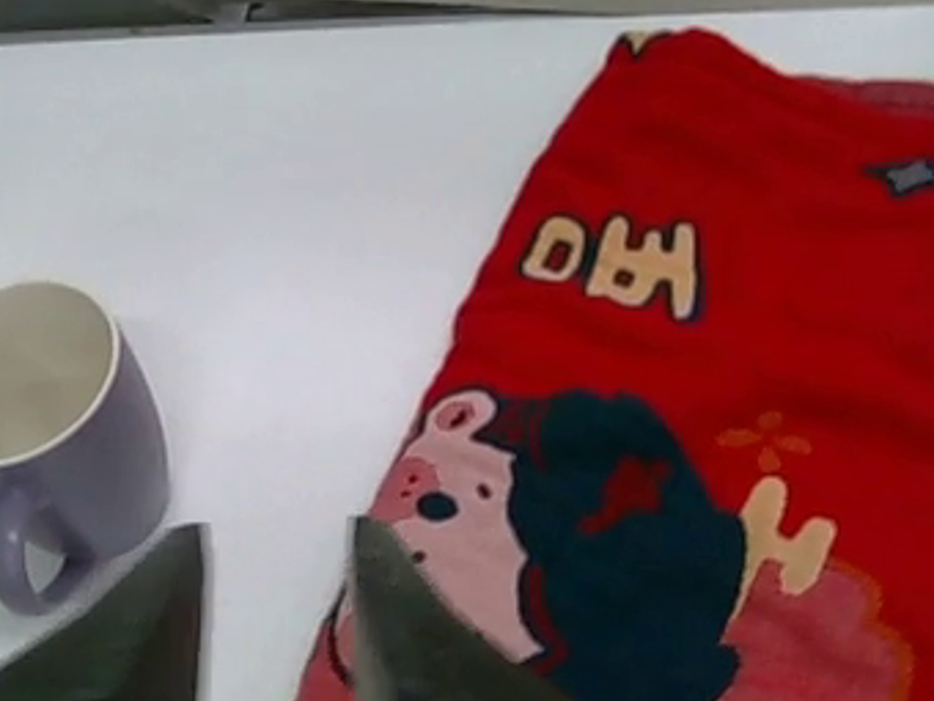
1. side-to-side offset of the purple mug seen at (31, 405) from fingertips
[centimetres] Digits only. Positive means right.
-10.5
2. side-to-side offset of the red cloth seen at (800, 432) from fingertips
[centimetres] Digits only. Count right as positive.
+18.5
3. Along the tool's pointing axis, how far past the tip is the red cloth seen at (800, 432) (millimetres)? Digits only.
166
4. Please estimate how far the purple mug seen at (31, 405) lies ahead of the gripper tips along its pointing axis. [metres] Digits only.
0.192
